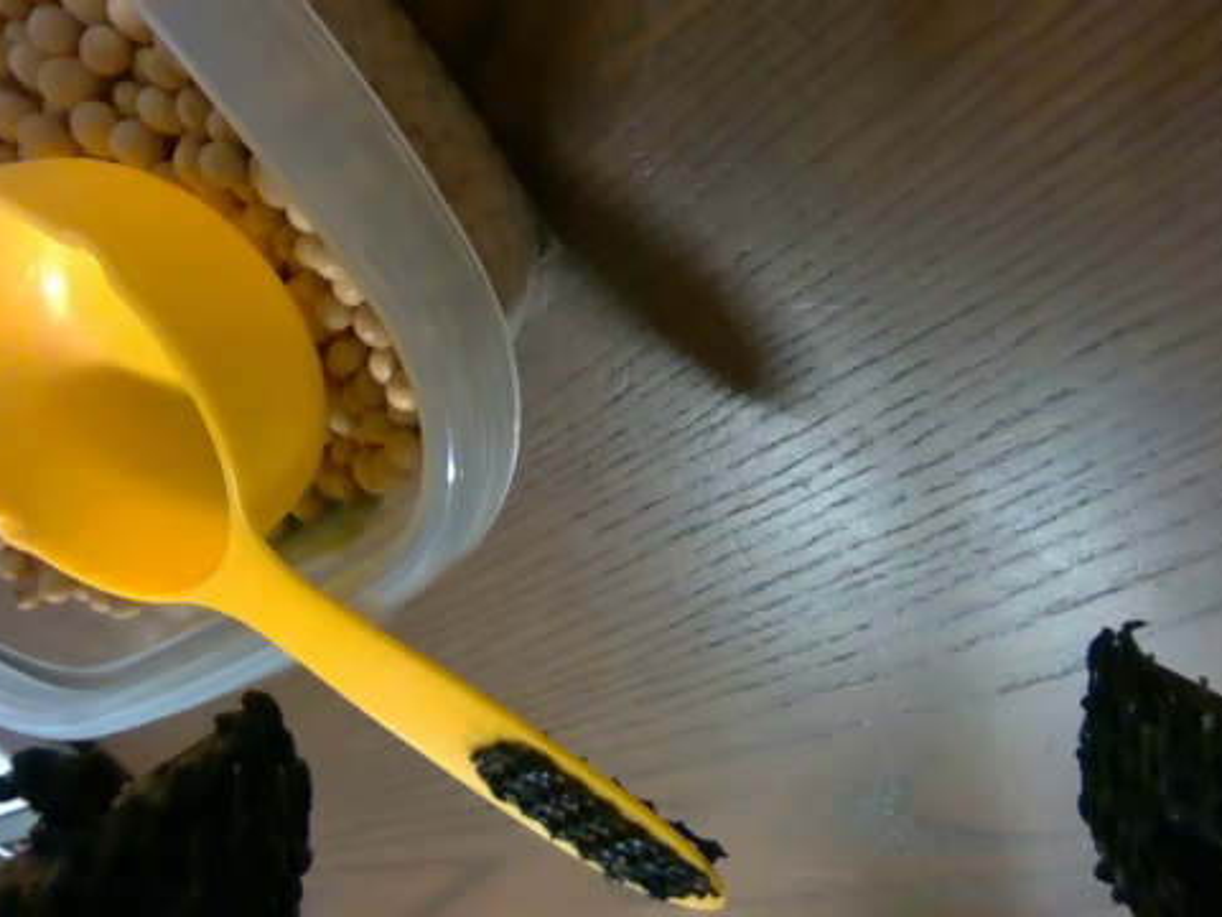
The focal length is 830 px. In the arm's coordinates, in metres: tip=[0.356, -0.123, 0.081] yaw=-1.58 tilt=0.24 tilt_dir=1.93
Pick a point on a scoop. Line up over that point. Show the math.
Scoop: at (85, 329)
Going straight down, the gripper lands at: (763, 405)
Error right in the picture ≈ -0.103 m
Error up in the picture ≈ 0.030 m
Picture right, in the arm's axes = (cos(yaw), sin(yaw)) = (cos(-1.58), sin(-1.58)) = (-0.009, -1.000)
Picture up, in the arm's axes = (-sin(yaw), cos(yaw)) = (1.000, -0.009)
Move = error right * picture right + error up * picture up = -0.103 * (-0.009, -1.000) + 0.030 * (1.000, -0.009) = (0.031, 0.103) m
Target = tip + move = (0.356, -0.123) + (0.031, 0.103) = (0.387, -0.020) m
Distance to move = sqrt(0.031^2 + 0.103^2) = 0.108 m
Lined up before the move (within 0.02 m)? 0.108 >= 0.02, so no
